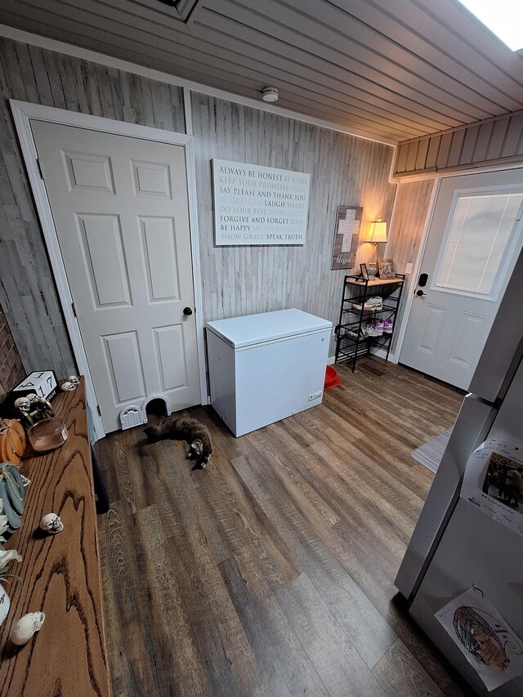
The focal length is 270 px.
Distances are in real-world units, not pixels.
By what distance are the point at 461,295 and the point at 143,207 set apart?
291 centimetres

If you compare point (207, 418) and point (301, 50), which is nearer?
point (301, 50)

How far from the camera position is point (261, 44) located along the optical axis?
4.48 ft

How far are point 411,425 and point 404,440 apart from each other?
0.25 meters

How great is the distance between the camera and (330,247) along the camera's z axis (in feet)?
9.21

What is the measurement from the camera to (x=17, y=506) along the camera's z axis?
0.80 metres

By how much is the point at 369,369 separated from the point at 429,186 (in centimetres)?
201

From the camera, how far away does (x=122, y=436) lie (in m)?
2.12

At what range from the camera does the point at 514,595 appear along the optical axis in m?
0.75

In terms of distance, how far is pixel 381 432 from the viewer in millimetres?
2229

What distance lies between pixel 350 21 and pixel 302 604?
102 inches

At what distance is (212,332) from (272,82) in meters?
1.67

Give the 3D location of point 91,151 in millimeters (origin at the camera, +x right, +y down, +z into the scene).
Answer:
(-979, -1137, 1575)

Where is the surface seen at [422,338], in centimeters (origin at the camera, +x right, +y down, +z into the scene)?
(182, -11, 308)

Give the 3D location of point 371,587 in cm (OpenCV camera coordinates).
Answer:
(50, 109, 125)

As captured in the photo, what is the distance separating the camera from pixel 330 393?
9.02 feet

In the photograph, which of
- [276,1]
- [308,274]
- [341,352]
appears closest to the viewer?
[276,1]

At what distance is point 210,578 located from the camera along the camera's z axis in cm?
126

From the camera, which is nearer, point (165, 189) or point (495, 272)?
point (165, 189)

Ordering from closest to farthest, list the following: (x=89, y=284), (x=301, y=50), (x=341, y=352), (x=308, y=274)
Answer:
(x=301, y=50)
(x=89, y=284)
(x=308, y=274)
(x=341, y=352)

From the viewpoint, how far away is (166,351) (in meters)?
2.17

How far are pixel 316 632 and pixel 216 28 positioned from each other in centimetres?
266
